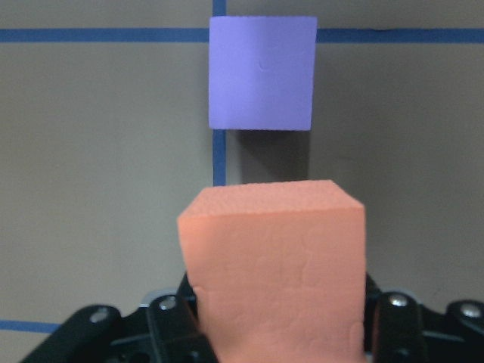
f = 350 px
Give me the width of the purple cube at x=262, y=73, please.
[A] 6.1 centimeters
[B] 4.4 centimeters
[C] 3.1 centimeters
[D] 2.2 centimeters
[A] 6.1 centimeters
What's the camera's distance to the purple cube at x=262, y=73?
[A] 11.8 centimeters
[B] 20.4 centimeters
[B] 20.4 centimeters
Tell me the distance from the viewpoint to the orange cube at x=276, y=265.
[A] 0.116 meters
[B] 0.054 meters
[A] 0.116 meters
